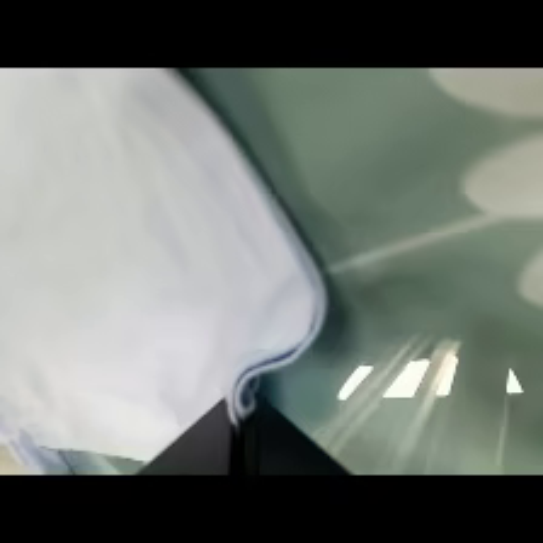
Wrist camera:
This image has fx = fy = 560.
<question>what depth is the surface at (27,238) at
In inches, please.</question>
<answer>9.9 inches</answer>
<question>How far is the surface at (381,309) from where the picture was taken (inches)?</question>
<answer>5.9 inches</answer>
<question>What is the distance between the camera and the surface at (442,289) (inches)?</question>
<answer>5.2 inches</answer>
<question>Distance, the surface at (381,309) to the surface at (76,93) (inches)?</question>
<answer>4.5 inches</answer>
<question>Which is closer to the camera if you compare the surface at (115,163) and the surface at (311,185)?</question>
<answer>the surface at (311,185)</answer>
